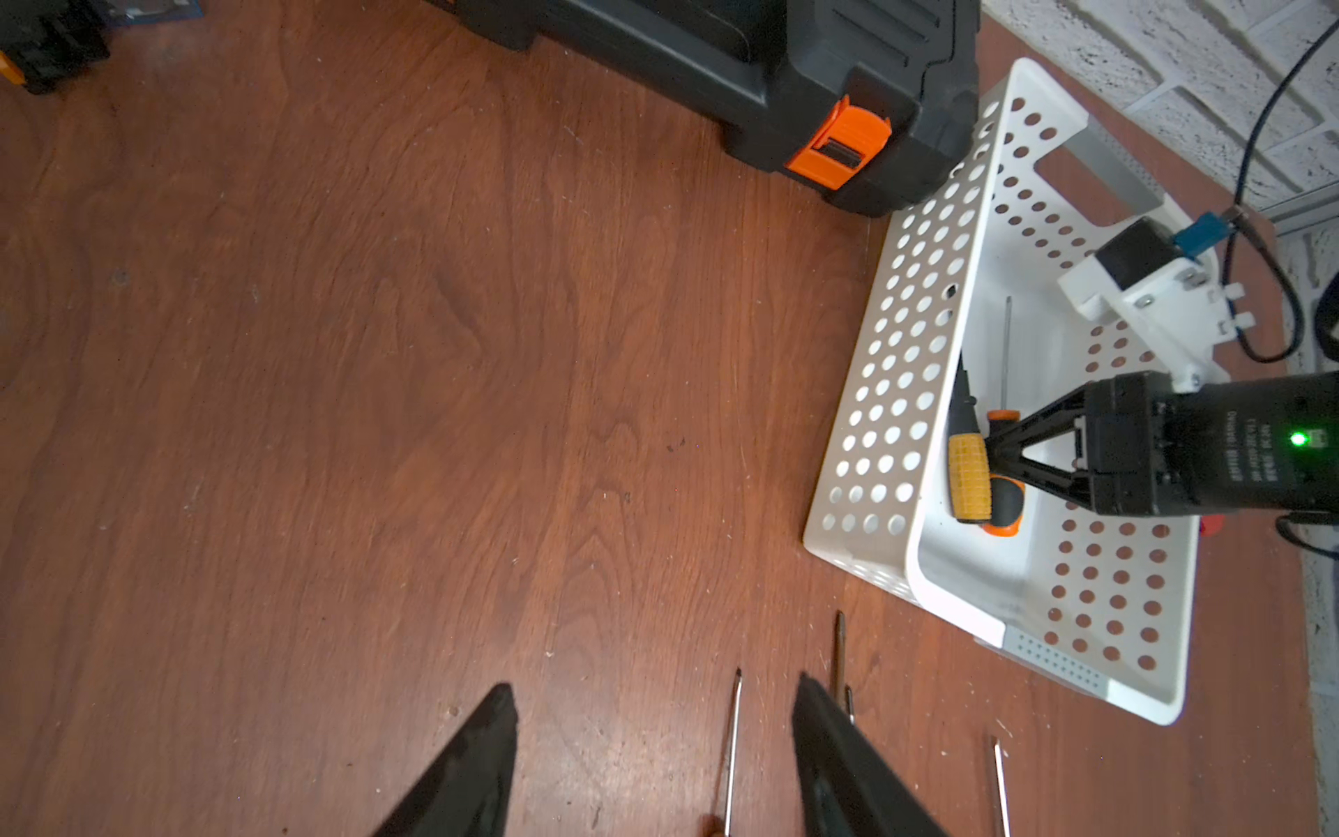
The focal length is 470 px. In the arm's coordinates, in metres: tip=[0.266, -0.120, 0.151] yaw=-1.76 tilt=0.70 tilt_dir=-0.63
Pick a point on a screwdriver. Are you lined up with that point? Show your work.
Screwdriver: pixel (1006, 489)
Going straight down, the gripper lands at: (552, 588)
Error right in the image ≈ 0.283 m
Error up in the image ≈ 0.046 m
Image right, in the arm's axes = (cos(yaw), sin(yaw)) = (cos(-1.76), sin(-1.76)) = (-0.188, -0.982)
Image up, in the arm's axes = (-sin(yaw), cos(yaw)) = (0.982, -0.188)
Move = error right × image right + error up × image up = 0.283 × (-0.188, -0.982) + 0.046 × (0.982, -0.188) = (-0.008, -0.287) m
Goal = tip + move = (0.266, -0.120) + (-0.008, -0.287) = (0.258, -0.407) m
Length of the move = √((-0.008)² + (-0.287)²) = 0.287 m
Lined up (within 0.02 m)? 0.287 ≥ 0.02, so no
